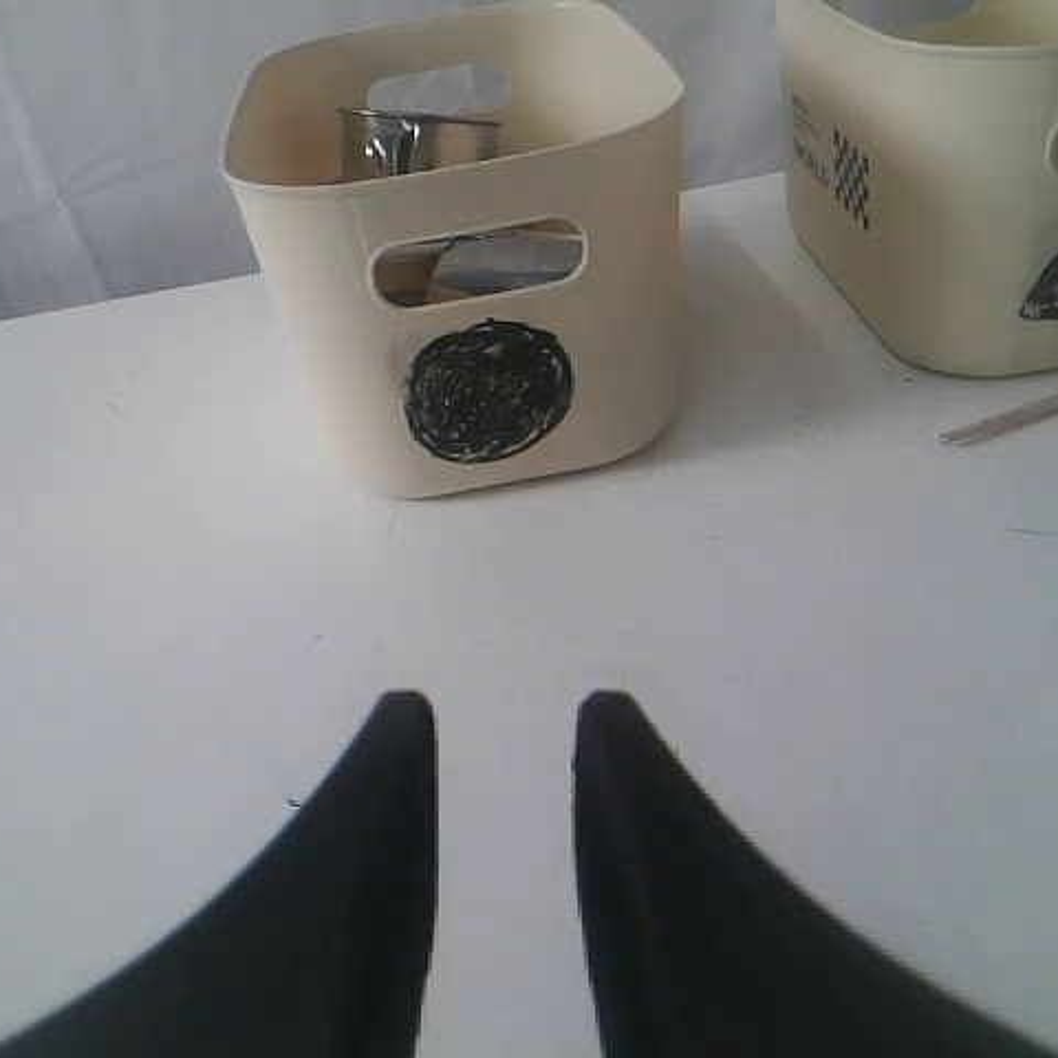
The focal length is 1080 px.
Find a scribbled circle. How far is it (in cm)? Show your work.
Pixel: (490, 384)
Opposite edges: (409, 420), (569, 363)
Size in pixels = √((569 - 409)² + (420 - 363)²) = 170 px
Physical size ≈ 6.8 cm
Depth = focal length × physical size / size in pixels = 1080 × 6.8 / 170 = 43.2 cm
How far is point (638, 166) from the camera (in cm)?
38.7
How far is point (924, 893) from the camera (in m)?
0.287
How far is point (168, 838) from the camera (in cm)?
33.8
